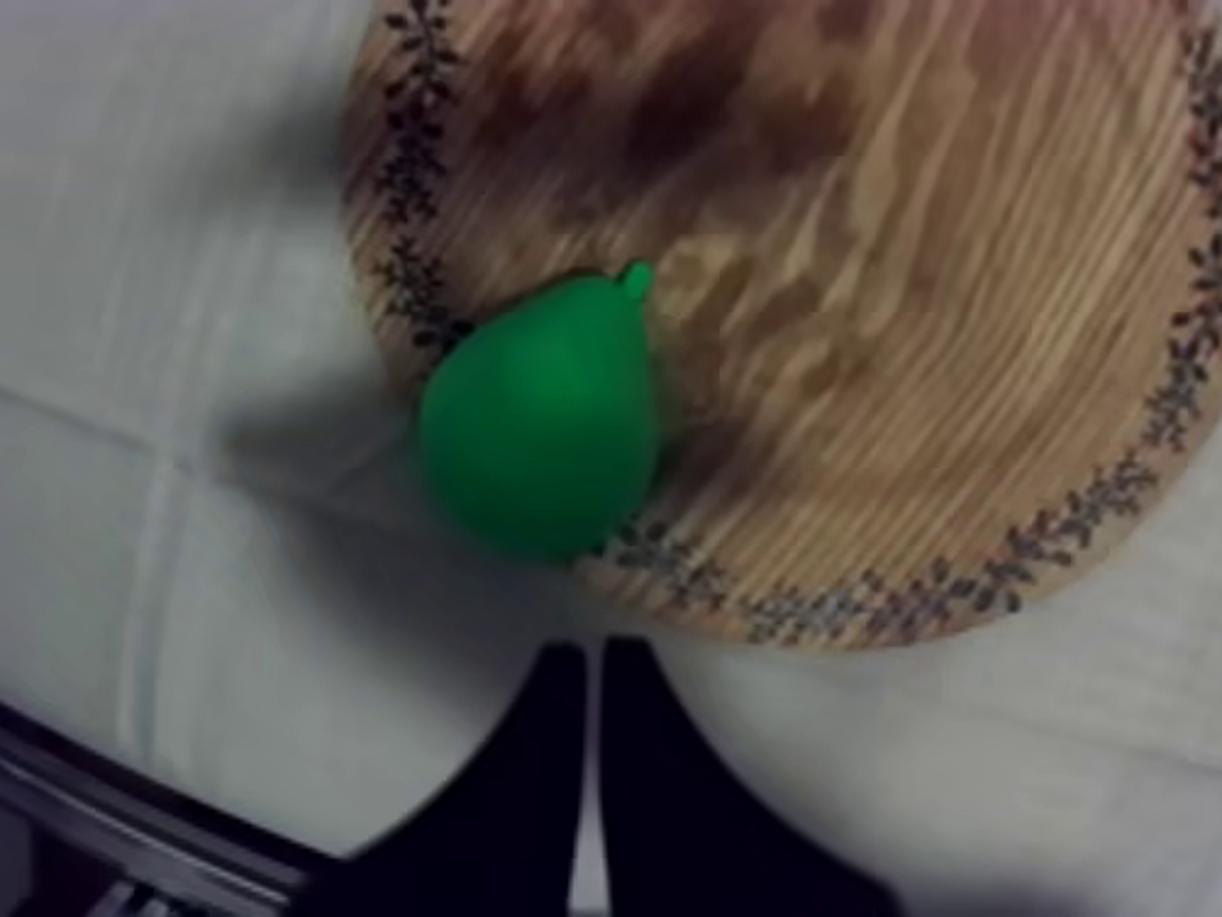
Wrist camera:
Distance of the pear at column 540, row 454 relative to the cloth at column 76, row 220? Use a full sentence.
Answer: As the crow flies, the cloth to the pear is 201 millimetres.
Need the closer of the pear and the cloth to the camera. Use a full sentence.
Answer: Of the pear and the cloth, the shallower in depth is the pear.
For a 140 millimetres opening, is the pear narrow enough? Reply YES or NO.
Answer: YES
